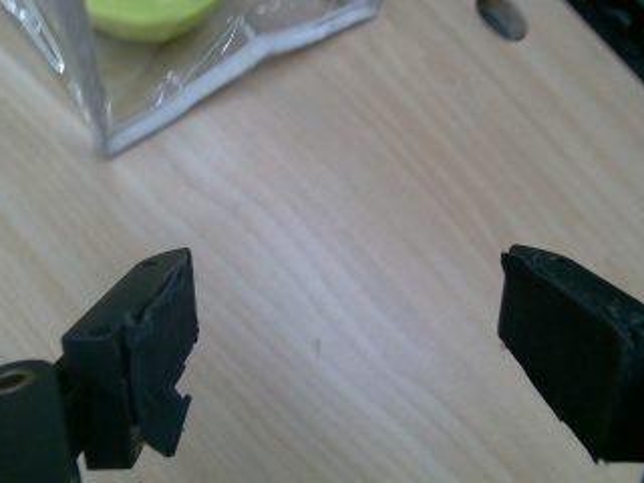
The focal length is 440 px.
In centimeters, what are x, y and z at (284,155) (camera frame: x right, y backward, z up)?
(-2.0, -23.0, 4.5)

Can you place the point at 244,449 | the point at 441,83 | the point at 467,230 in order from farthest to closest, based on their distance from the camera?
1. the point at 441,83
2. the point at 467,230
3. the point at 244,449

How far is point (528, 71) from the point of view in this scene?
329 mm

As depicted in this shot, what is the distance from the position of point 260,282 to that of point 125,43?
0.139 m

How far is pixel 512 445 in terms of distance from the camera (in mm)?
222

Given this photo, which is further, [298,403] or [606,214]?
[606,214]

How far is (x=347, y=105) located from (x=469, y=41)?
0.421 ft

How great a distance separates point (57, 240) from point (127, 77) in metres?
0.088

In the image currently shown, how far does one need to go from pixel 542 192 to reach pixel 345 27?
6.53 inches

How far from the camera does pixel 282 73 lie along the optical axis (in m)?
0.247

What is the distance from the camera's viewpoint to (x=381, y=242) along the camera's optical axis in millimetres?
234

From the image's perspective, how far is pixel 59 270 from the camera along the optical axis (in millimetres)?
176

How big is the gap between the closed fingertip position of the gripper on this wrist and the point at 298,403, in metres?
0.104

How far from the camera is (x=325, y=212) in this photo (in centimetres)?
22.7

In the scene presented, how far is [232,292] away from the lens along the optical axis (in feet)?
0.648

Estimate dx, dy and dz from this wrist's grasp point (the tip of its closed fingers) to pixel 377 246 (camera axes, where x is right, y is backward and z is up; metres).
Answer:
(0.023, -0.119, 0.004)

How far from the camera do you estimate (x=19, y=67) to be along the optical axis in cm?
19.6

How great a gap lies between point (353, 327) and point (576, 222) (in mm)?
182

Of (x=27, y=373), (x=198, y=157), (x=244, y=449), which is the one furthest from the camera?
(x=198, y=157)

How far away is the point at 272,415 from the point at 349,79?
0.192 meters

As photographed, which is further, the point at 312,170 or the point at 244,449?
the point at 312,170

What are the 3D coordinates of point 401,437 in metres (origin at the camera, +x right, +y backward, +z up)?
(0.037, -0.204, -0.091)

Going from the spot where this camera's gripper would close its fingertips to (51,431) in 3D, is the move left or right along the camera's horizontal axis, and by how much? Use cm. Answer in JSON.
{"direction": "left", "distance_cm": 3.8}

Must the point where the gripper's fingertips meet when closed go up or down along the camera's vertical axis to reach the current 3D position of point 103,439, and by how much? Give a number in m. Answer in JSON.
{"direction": "down", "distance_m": 0.023}

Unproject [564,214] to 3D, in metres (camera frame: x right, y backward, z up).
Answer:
(0.160, -0.291, 0.018)

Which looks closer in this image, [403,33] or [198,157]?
[198,157]

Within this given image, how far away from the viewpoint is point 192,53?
225 millimetres
